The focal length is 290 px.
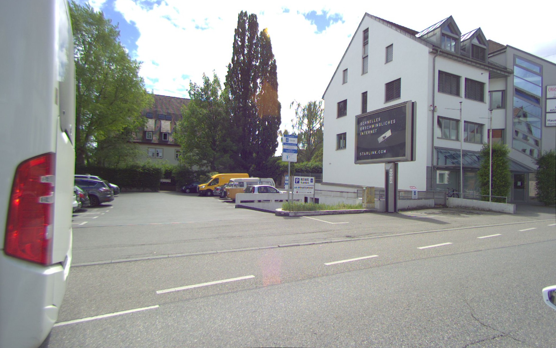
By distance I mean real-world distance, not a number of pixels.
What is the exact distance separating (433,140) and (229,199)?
52.5 ft

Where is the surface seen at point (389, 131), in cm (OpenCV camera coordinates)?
(569, -221, 1490)

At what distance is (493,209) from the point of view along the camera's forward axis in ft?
51.3

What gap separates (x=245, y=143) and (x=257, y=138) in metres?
2.13

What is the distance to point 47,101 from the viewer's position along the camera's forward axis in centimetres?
177

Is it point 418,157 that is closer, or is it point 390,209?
point 390,209

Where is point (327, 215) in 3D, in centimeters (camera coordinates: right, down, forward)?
(201, 163, 1222)

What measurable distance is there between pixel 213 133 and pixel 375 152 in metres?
28.1

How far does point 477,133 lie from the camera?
76.8ft

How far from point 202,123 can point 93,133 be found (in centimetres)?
4299

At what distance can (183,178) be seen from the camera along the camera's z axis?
38598 millimetres

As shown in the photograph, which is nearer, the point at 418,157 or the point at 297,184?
the point at 297,184

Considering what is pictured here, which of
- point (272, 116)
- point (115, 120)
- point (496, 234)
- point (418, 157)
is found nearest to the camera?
point (115, 120)

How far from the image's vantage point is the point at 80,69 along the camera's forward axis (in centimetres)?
182

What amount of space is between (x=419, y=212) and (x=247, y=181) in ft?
44.7

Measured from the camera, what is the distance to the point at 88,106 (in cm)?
180

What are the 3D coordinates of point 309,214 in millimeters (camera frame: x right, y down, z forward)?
(1290, 1595, 12476)

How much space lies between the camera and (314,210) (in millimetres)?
13019

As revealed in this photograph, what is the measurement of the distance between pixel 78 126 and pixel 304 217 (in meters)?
10.1

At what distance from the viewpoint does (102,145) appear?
182 cm

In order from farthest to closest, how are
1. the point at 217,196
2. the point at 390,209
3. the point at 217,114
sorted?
the point at 217,114 > the point at 217,196 > the point at 390,209

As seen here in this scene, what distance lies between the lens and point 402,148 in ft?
46.3

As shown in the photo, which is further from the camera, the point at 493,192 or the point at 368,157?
the point at 493,192
